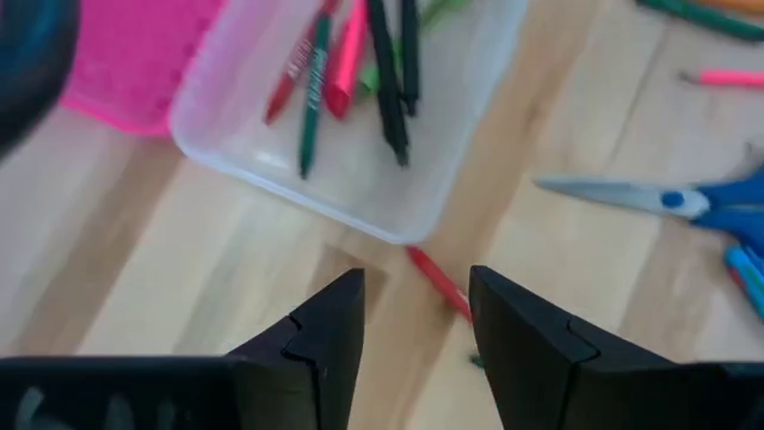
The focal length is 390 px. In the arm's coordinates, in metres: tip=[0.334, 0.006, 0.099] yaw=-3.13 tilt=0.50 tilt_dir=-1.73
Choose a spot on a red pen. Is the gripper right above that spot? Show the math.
Red pen: at (299, 61)
Where the gripper would land: (385, 281)
Offset right in the image ≈ -0.050 m
Offset up in the image ≈ 0.119 m
Image right, in the arm's axes = (cos(yaw), sin(yaw)) = (cos(-3.13), sin(-3.13)) = (-1.000, -0.012)
Image up, in the arm's axes = (-sin(yaw), cos(yaw)) = (0.012, -1.000)
Move = offset right × image right + offset up × image up = -0.050 × (-1.000, -0.012) + 0.119 × (0.012, -1.000) = (0.051, -0.118) m
Target = tip + move = (0.334, 0.006) + (0.051, -0.118) = (0.385, -0.112) m
Distance to move = √(0.051² + (-0.118)²) = 0.129 m
Lined up (within 0.02 m)? 0.129 ≥ 0.02, so no
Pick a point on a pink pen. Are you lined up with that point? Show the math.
Pink pen: at (349, 53)
Where the gripper would land: (385, 281)
Offset right in the image ≈ -0.023 m
Offset up in the image ≈ 0.121 m
Image right, in the arm's axes = (cos(yaw), sin(yaw)) = (cos(-3.13), sin(-3.13)) = (-1.000, -0.012)
Image up, in the arm's axes = (-sin(yaw), cos(yaw)) = (0.012, -1.000)
Move = offset right × image right + offset up × image up = -0.023 × (-1.000, -0.012) + 0.121 × (0.012, -1.000) = (0.024, -0.121) m
Target = tip + move = (0.334, 0.006) + (0.024, -0.121) = (0.358, -0.115) m
Distance to move = √(0.024² + (-0.121)²) = 0.123 m
Lined up (within 0.02 m)? 0.123 ≥ 0.02, so no
